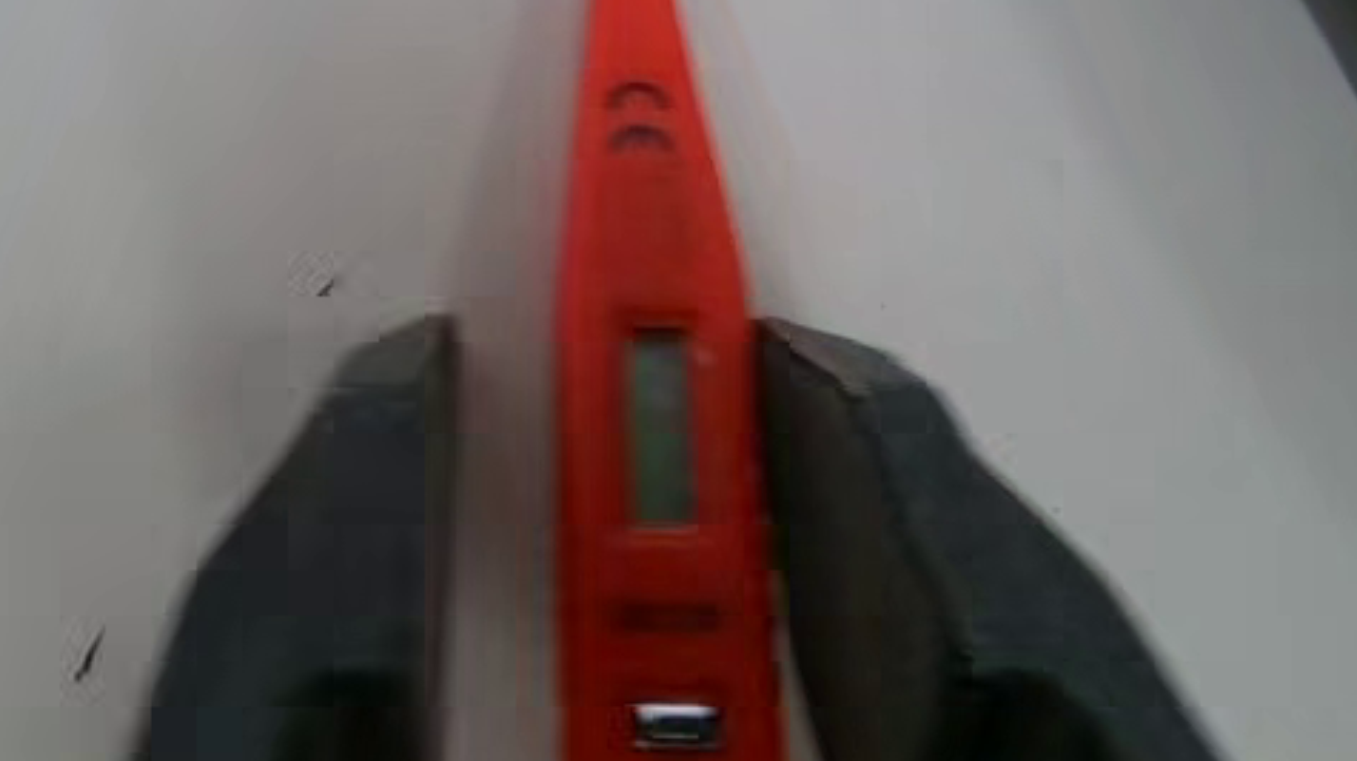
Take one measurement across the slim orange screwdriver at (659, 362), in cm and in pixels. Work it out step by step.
True span ≈ 1.7 cm
Endpoints: (558, 365), (752, 360)
Span in pixels = √((752 − 558)² + (365 − 360)²) = 194 px
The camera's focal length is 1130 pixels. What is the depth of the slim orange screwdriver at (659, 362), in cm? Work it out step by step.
Distance from the camera = focal length × true span / span in pixels = 1130 × 1.7 / 194 = 9.9 cm
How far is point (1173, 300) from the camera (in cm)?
10.3
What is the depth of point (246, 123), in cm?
10.7
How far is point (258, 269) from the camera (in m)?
0.10
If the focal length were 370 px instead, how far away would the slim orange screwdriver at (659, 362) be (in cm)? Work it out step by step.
Distance from the camera = focal length × true span / span in pixels = 370 × 1.7 / 194 = 3.2 cm
